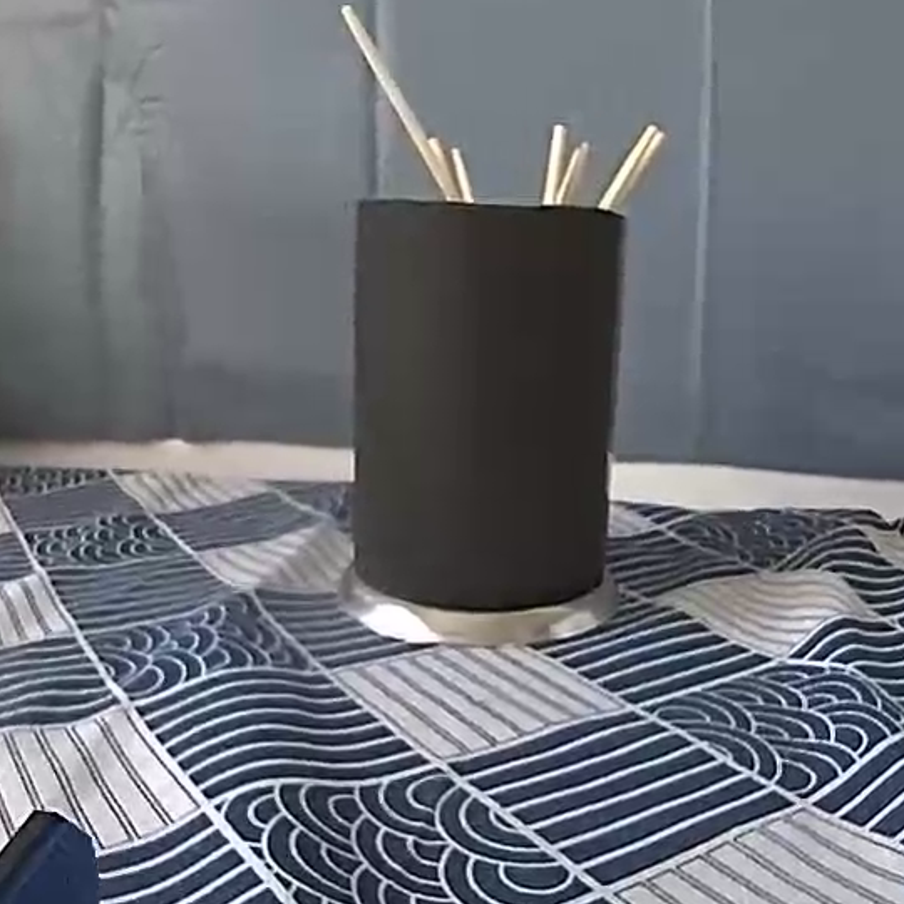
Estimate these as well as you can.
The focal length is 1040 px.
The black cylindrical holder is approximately 97mm in width.
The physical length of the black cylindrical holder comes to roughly 148mm.
